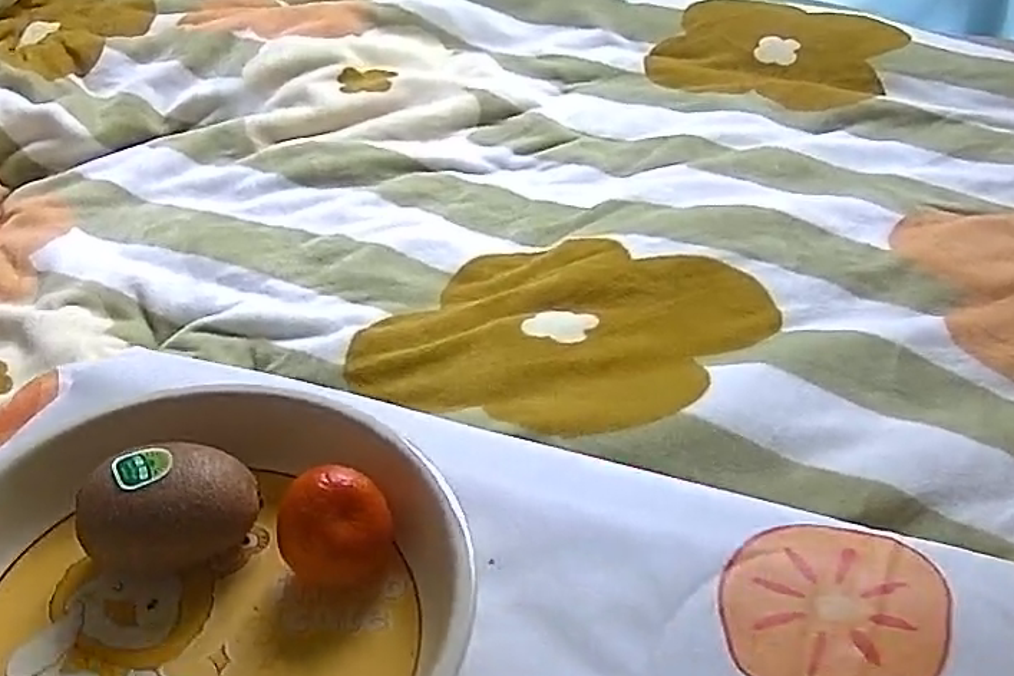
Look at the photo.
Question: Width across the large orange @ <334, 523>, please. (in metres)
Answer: 0.037 metres

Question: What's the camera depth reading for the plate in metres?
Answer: 0.331 metres

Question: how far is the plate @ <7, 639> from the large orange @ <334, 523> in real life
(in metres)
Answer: 0.124 metres

